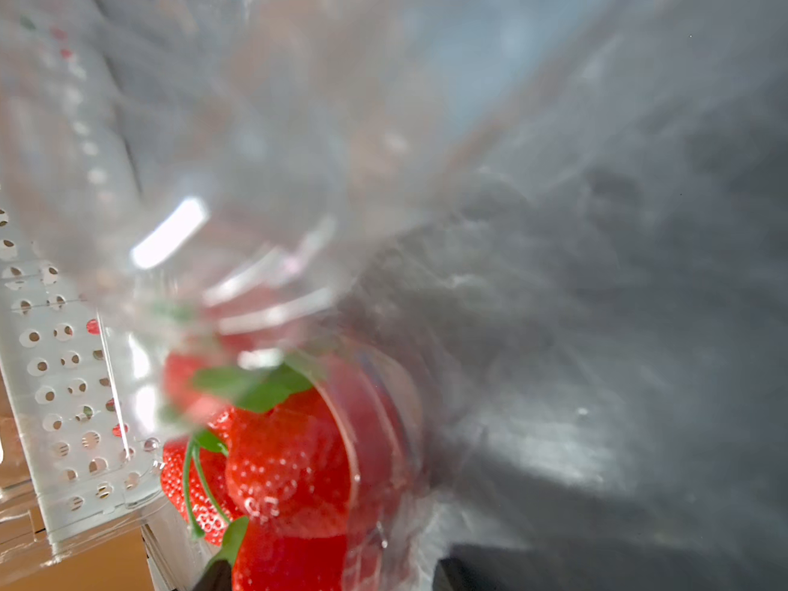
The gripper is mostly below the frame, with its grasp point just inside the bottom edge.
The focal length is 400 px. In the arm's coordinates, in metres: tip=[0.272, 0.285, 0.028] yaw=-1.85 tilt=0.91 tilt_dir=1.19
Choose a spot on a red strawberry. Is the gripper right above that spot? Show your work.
Red strawberry: at (288, 572)
Where the gripper would land: (338, 583)
Error right in the picture ≈ -0.005 m
Error up in the picture ≈ 0.006 m
Picture right, in the arm's axes = (cos(yaw), sin(yaw)) = (cos(-1.85), sin(-1.85)) = (-0.276, -0.961)
Picture up, in the arm's axes = (-sin(yaw), cos(yaw)) = (0.961, -0.276)
Move = error right * picture right + error up * picture up = -0.005 * (-0.276, -0.961) + 0.006 * (0.961, -0.276) = (0.007, 0.003) m
New position = tip + move = (0.272, 0.285) + (0.007, 0.003) = (0.279, 0.288) m
Length of the move = sqrt(0.007^2 + 0.003^2) = 0.008 m
Lined up (within 0.02 m)? 0.008 < 0.02, so yes
